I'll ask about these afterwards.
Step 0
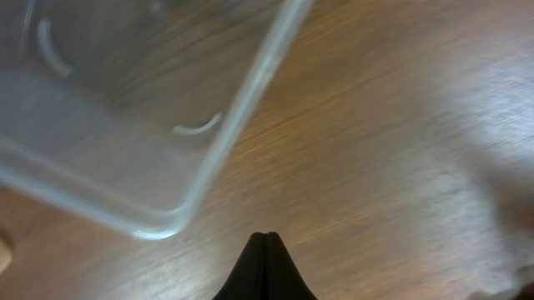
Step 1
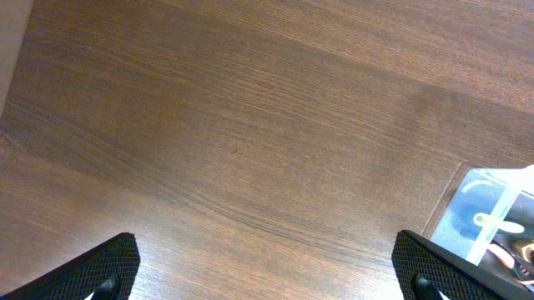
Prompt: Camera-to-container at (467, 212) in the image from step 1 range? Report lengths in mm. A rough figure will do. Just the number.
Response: 365

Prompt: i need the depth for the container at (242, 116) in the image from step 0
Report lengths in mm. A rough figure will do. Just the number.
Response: 212

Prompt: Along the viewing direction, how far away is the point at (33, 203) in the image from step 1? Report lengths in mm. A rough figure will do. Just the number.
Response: 412

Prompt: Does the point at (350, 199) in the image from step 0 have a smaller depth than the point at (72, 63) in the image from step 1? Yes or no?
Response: yes

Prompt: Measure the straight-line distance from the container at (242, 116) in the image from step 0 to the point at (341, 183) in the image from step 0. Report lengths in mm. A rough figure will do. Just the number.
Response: 97

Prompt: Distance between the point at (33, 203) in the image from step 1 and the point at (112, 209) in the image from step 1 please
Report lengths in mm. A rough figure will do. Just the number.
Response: 127

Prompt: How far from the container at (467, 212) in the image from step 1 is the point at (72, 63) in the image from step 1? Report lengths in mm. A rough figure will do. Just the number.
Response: 611

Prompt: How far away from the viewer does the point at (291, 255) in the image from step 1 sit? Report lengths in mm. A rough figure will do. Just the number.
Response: 384

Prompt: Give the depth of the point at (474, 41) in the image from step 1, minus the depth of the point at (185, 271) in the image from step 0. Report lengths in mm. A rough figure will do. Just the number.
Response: 109

